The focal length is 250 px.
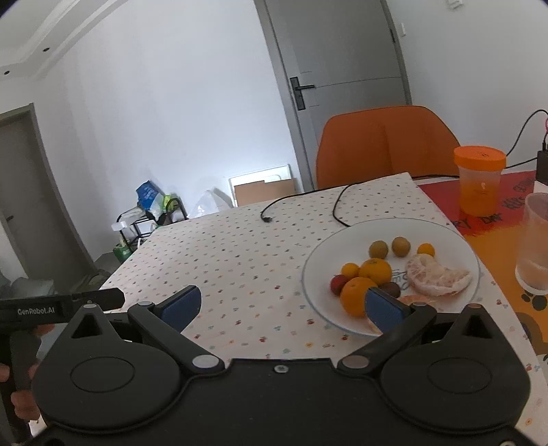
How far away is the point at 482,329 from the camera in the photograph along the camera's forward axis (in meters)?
0.061

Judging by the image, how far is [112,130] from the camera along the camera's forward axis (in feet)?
5.778

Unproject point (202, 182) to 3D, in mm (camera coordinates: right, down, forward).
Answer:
(-620, -356, 1918)

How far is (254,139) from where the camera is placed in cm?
172.9

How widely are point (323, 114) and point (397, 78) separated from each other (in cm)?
59.3

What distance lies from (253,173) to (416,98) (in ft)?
4.164

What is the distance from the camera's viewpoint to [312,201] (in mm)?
566

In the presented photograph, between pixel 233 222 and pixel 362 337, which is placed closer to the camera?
pixel 362 337

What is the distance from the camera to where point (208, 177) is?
74.50 inches

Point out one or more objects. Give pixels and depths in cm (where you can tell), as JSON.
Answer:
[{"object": "orange-lidded cup", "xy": [479, 185], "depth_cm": 32.5}, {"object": "orange chair", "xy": [383, 147], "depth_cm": 72.8}, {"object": "black cable", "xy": [268, 218]}, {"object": "clear glass", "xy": [535, 240]}, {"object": "white plate", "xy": [445, 236], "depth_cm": 28.3}]

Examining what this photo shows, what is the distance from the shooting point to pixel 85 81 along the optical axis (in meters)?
1.537

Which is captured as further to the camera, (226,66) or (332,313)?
(226,66)

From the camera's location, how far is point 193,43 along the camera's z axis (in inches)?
55.81

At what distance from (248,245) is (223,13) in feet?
5.834

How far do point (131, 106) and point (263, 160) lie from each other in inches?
47.76

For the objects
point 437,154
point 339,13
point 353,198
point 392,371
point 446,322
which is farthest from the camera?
point 339,13

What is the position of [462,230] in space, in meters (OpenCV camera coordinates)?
(0.288, 0.004, 0.337)

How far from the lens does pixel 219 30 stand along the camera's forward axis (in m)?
1.366
